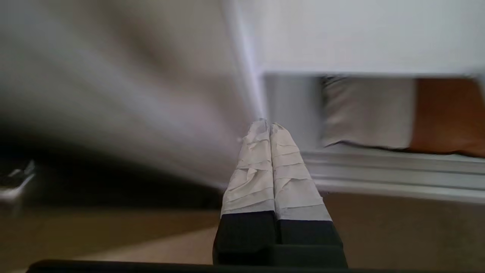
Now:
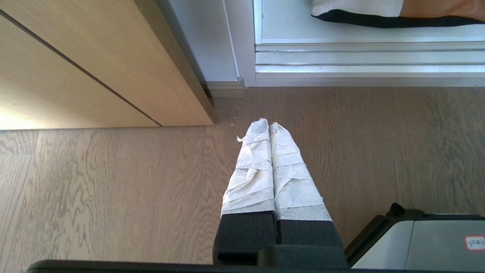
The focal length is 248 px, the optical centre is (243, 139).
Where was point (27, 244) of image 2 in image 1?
out of view
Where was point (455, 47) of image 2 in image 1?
[469, 169]
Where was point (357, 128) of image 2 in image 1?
[366, 239]
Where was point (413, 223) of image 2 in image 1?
out of view
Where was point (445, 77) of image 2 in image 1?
[459, 197]
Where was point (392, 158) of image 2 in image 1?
out of view
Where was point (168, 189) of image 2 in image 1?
out of view
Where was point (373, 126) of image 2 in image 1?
[382, 238]
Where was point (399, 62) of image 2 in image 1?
[409, 181]
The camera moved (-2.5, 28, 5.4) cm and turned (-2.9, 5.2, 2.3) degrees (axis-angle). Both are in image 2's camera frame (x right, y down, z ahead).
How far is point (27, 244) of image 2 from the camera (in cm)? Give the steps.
Match in image 1: out of view, so can't triangulate
Depth by eye ≈ 70.7 cm
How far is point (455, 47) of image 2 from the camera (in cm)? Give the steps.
Match in image 1: (469, 169)
Lens distortion: small
With the camera's turn undone = (469, 169) rotated by (2.9, -5.2, -2.3) degrees = (431, 147)
Disparity in y = 147 - 47 = 100 px
Pixels from centre = 147 - 139 = 8 px
Depth = (focal length × move down - pixels from centre × move ahead) / disparity = (248 × 28 - 8 × 5.4) / 100 = (6944 - 43.2) / 100 = 6900.8 / 100 = 69.0 cm
